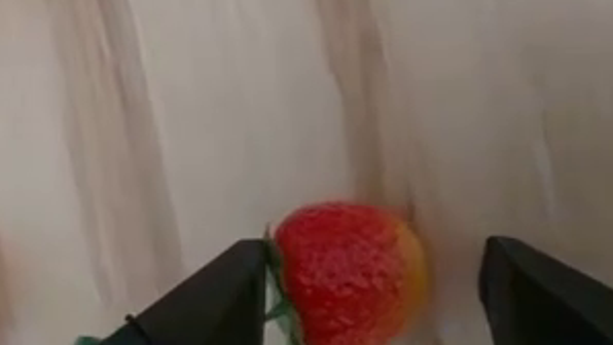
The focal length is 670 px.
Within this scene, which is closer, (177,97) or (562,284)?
(562,284)

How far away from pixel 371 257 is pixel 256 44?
45mm

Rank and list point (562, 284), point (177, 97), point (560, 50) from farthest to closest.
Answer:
point (177, 97)
point (560, 50)
point (562, 284)

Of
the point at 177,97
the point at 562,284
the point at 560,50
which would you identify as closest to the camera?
the point at 562,284

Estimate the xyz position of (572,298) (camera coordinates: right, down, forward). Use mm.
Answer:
(32, 15, 80)

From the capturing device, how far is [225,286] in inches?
3.33

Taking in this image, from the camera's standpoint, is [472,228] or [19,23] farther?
[19,23]

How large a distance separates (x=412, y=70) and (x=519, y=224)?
3.1cm

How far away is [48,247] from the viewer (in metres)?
0.14

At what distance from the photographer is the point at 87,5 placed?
0.13m

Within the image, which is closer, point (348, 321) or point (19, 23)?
point (348, 321)

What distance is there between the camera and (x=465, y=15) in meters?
0.11

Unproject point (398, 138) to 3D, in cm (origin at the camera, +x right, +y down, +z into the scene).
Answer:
(1.6, -0.6, 11.6)

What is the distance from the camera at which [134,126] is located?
0.440 feet

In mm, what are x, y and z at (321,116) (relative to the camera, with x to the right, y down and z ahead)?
(3, -10, 120)

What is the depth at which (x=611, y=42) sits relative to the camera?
10.3 centimetres

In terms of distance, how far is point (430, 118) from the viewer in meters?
0.11

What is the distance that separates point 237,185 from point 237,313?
0.05 meters

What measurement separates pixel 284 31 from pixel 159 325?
64 mm

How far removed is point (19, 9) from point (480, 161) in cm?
10.0

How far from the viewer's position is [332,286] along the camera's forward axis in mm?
104

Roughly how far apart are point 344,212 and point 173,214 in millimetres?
40

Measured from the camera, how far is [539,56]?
0.11m
